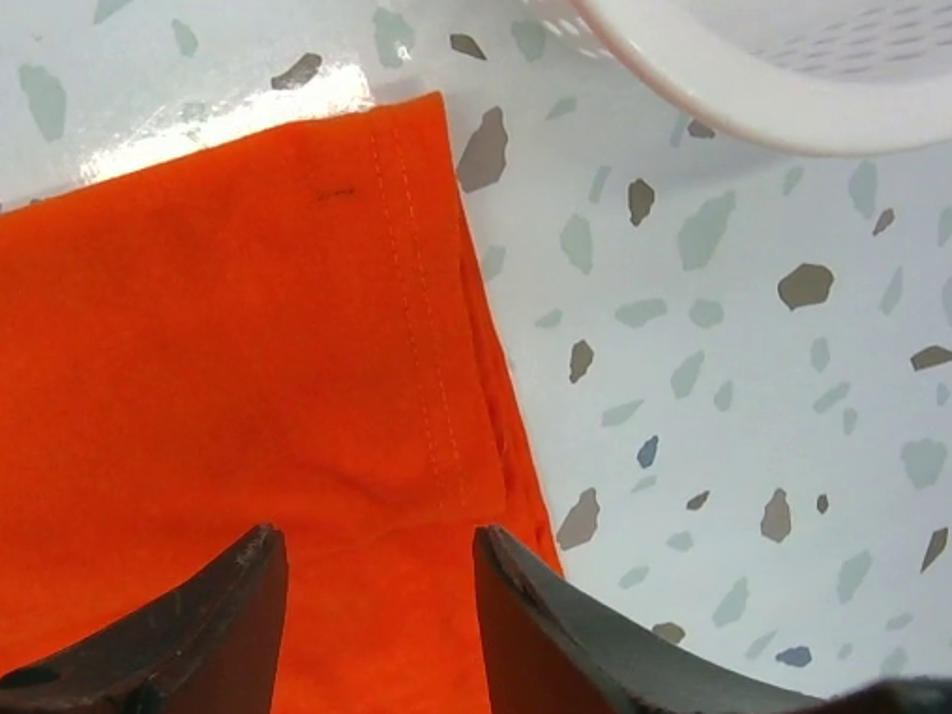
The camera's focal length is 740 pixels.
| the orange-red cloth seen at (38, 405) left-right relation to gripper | left |
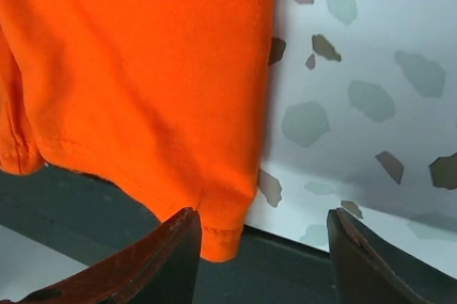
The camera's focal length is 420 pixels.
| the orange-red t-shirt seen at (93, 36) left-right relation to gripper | left |
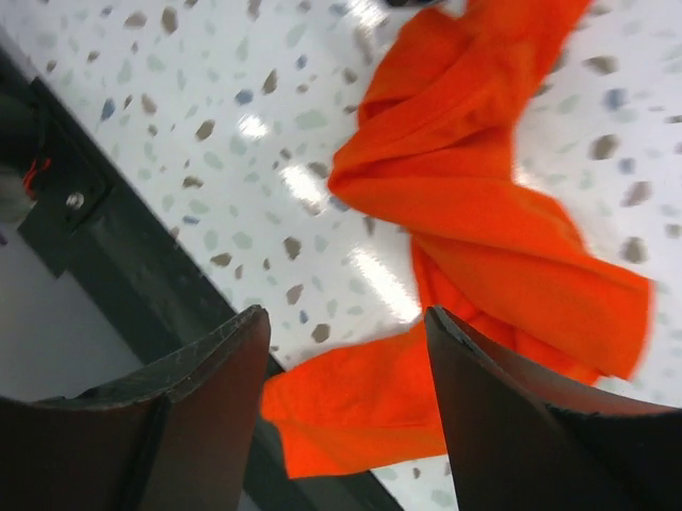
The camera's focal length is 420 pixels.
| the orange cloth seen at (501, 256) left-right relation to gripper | right |
